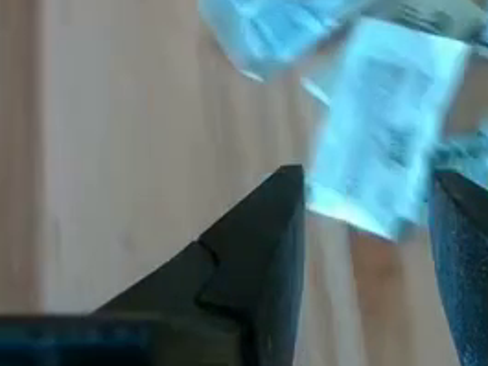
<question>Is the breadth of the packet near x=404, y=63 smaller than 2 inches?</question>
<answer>Yep.</answer>
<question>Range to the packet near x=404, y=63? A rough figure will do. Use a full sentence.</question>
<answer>The range from the camera to the packet near x=404, y=63 is 7 inches.</answer>
